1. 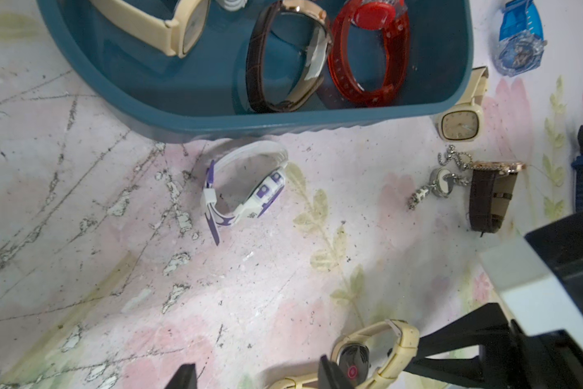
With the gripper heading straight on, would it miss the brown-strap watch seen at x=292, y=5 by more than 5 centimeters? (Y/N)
Y

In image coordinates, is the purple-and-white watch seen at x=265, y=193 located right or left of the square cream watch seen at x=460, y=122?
left

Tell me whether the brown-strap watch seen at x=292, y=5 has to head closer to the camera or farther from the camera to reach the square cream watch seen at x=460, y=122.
farther

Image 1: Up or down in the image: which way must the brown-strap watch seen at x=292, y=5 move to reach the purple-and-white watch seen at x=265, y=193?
down

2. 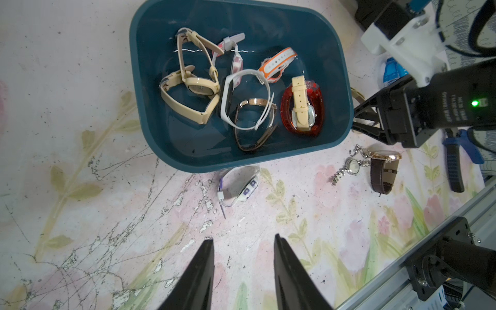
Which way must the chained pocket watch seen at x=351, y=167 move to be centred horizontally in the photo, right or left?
left

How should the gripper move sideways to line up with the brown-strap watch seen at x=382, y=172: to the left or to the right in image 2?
right

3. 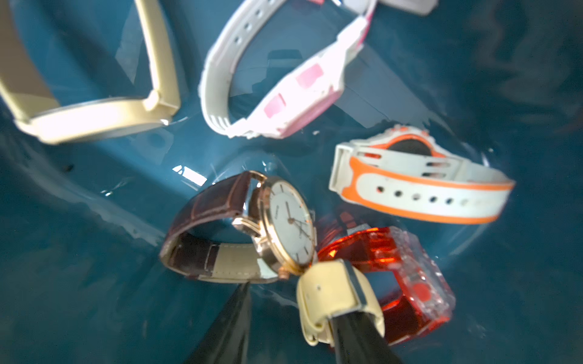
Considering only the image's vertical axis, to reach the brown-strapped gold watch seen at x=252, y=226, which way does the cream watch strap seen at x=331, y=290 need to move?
up

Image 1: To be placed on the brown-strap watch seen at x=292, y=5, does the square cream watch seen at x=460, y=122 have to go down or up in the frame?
up

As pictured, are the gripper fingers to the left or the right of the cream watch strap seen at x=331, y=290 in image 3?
left

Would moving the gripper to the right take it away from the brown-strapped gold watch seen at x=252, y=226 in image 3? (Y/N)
Y

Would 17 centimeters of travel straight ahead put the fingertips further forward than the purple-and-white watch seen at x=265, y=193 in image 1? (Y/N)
Y

